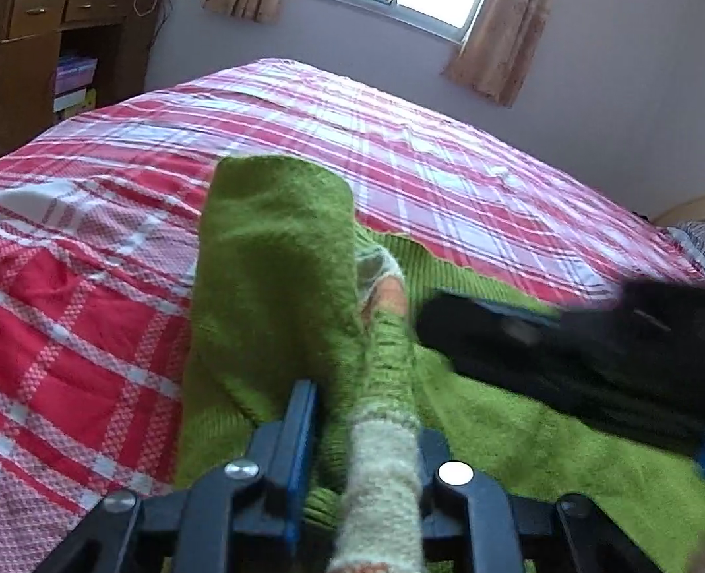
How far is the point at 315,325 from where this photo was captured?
12.7 centimetres

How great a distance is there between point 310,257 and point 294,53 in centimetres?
202.3

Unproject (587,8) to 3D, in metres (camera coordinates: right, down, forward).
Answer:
(1.230, -1.449, 1.465)

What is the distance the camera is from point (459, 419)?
0.539 ft

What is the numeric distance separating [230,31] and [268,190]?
6.718 feet

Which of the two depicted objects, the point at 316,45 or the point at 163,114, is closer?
the point at 163,114

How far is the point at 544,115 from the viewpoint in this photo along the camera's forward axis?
1.838 metres

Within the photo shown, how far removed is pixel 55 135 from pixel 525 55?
6.619 feet

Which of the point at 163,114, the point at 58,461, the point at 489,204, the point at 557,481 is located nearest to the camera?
the point at 58,461

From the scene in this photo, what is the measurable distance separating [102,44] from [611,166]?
2731mm

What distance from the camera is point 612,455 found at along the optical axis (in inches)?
7.26

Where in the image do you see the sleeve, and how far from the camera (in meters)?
(382,496), 0.073 meters

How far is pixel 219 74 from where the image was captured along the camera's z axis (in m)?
0.656

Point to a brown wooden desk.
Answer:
(24, 41)

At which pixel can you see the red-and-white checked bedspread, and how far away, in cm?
(29,306), 13.1 cm

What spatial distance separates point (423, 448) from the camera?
0.090 metres

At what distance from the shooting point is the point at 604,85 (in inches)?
66.27

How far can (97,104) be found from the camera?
1.512 meters

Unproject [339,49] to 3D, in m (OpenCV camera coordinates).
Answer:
(-0.058, -1.179, 1.764)
